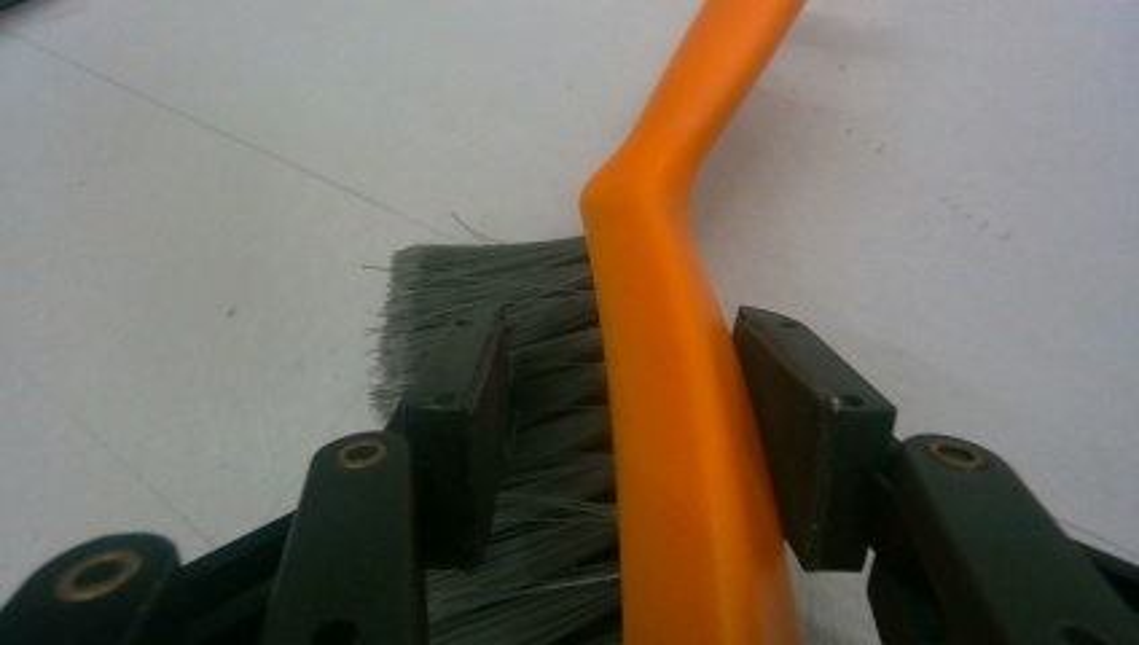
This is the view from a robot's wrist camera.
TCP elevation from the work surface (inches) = 0.8
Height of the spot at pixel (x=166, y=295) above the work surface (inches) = 0.0
